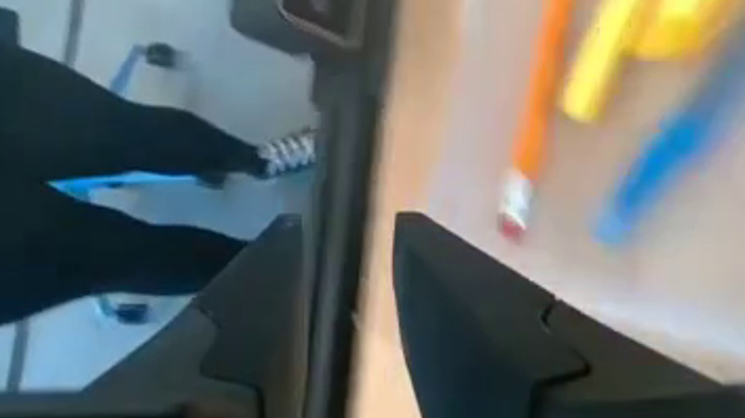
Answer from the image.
- Tell me how far the end effector's fingertips are from the blue pen at pixel column 689, row 136. Use centimetres.
- 13.3cm
- How far into the scene is the orange pencil at pixel column 549, row 53, counting from the camera? Use centimetres.
- 22.1cm
- Is the orange pencil at pixel column 549, row 53 on the gripper's right or left side?
- right
